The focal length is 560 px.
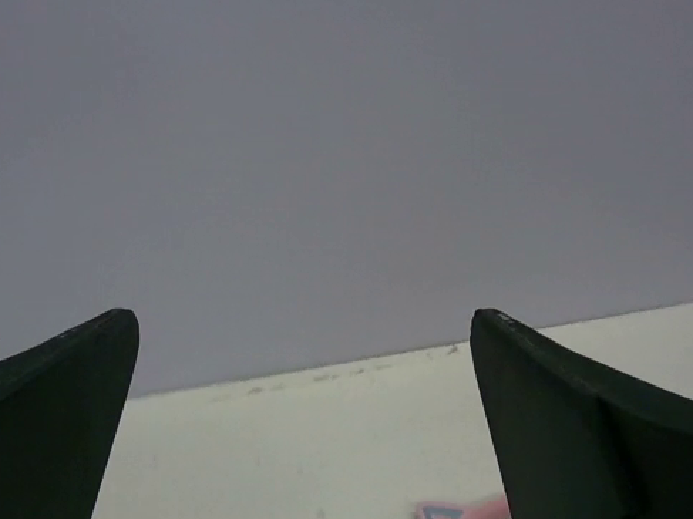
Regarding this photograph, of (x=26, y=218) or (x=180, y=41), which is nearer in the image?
(x=180, y=41)

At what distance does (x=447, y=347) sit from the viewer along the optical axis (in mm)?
644

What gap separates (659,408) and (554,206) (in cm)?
47.3

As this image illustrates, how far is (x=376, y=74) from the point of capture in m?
0.388

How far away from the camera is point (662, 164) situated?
1.668ft

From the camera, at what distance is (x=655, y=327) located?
2.177ft

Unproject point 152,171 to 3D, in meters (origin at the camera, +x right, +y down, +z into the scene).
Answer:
(-0.143, -0.065, 0.405)

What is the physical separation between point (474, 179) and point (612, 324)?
31.6 centimetres

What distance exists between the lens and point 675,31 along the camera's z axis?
414 millimetres

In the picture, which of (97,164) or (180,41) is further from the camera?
(97,164)

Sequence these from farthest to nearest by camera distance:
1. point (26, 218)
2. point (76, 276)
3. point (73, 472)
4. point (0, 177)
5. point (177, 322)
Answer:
point (177, 322) > point (76, 276) > point (26, 218) > point (0, 177) > point (73, 472)

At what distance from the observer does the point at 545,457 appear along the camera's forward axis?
10.2cm

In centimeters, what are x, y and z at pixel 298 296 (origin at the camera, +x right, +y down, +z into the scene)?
(-4.7, 3.6, 53.7)

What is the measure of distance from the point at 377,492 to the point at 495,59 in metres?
0.396

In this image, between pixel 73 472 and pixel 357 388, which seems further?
pixel 357 388

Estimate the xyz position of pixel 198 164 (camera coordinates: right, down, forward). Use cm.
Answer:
(-11.0, -7.1, 41.0)

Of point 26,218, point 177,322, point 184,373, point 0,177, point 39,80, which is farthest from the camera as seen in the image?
point 184,373

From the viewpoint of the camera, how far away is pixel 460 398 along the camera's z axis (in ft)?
1.965

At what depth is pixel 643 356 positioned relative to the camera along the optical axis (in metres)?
0.637

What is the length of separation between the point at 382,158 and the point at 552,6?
0.157 m

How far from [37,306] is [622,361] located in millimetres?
605

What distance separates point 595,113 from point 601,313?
0.298 meters

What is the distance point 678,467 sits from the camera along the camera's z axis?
6.4 centimetres
